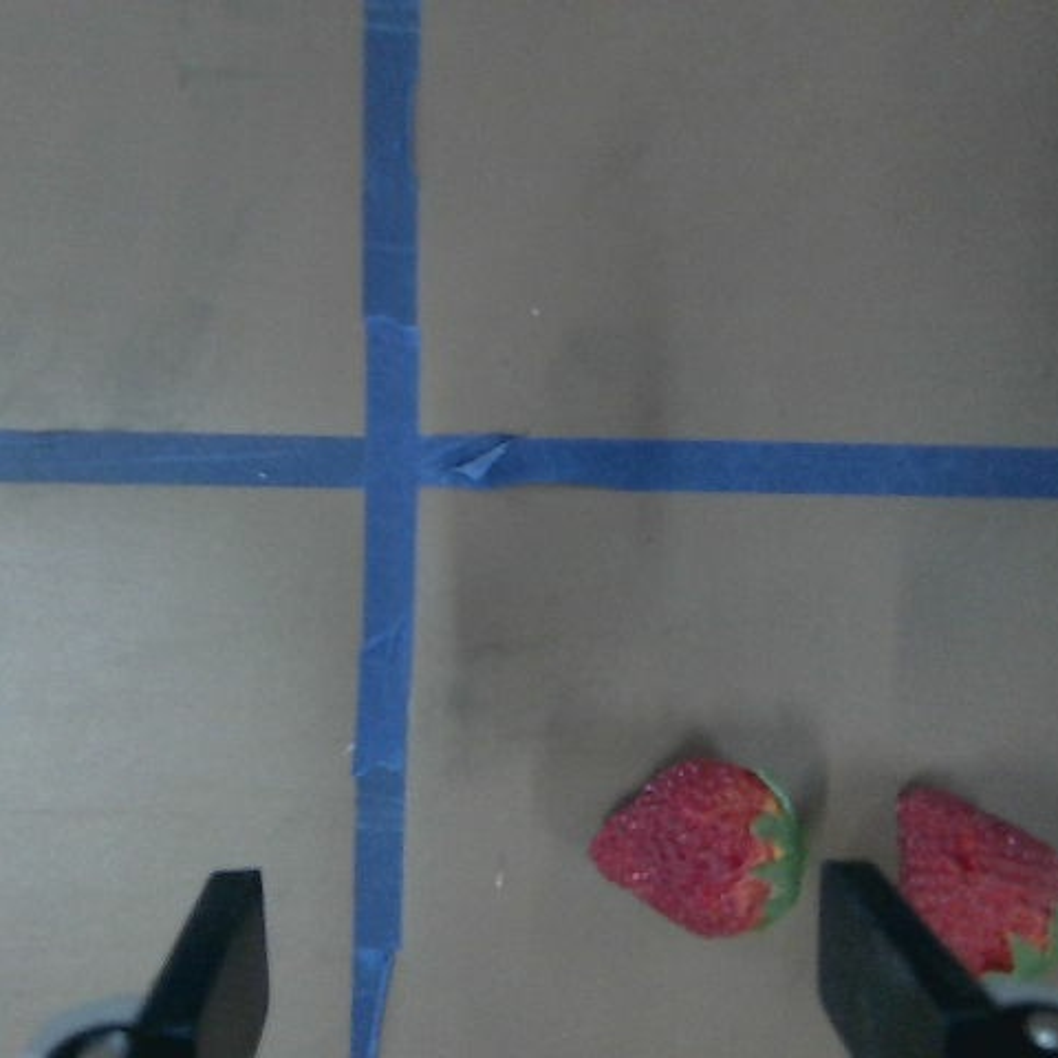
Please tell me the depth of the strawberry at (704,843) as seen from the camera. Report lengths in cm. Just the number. 18.4
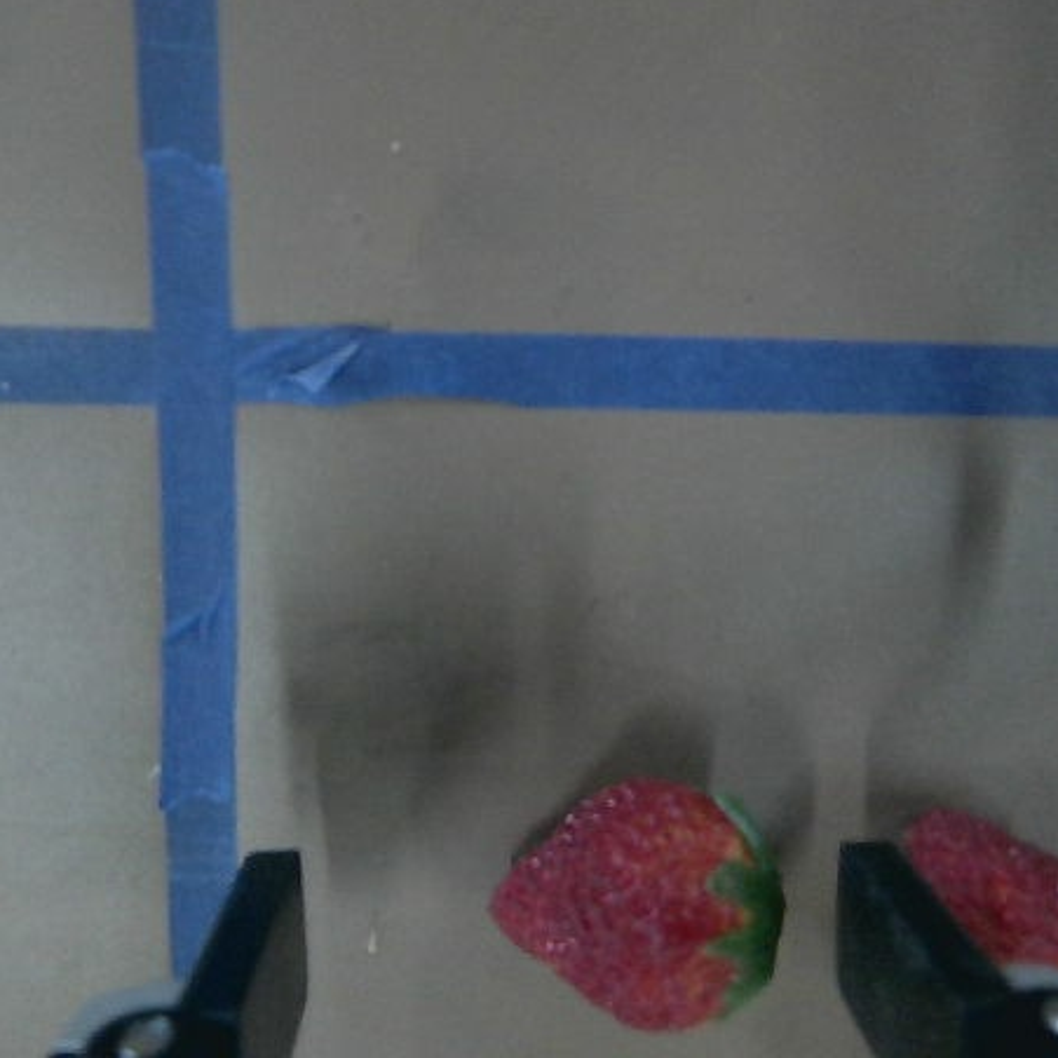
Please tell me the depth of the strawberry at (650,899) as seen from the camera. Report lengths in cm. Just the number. 14.0
